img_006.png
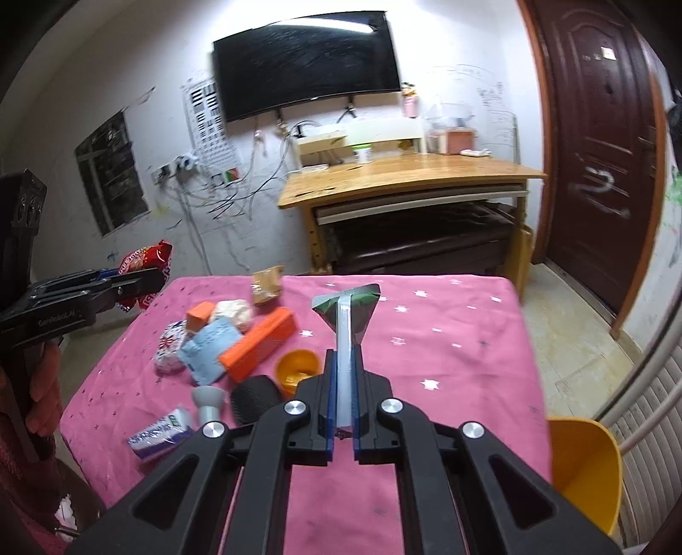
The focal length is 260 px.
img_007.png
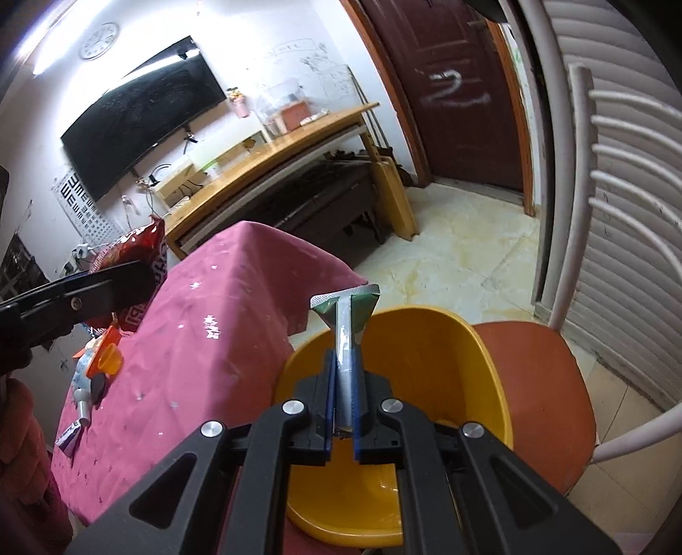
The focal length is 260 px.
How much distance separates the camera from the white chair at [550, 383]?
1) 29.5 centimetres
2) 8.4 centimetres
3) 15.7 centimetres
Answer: 1) 29.5 centimetres
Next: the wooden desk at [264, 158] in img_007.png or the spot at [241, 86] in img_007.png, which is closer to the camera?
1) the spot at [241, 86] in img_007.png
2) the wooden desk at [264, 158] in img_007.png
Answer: 2) the wooden desk at [264, 158] in img_007.png
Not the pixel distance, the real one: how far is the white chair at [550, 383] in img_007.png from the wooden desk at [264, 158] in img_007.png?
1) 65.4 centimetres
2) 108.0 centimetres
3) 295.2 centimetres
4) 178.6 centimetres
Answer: 2) 108.0 centimetres
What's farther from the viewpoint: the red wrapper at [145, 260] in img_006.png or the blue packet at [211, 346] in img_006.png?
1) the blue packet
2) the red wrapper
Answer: 1) the blue packet
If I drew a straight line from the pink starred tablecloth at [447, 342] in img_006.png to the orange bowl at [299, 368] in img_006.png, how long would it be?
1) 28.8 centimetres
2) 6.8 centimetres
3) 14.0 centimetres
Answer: 3) 14.0 centimetres
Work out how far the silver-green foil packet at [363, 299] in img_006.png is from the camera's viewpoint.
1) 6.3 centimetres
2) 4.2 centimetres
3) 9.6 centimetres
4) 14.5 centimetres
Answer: 4) 14.5 centimetres
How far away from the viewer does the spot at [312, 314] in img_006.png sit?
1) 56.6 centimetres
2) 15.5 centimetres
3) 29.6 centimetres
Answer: 3) 29.6 centimetres
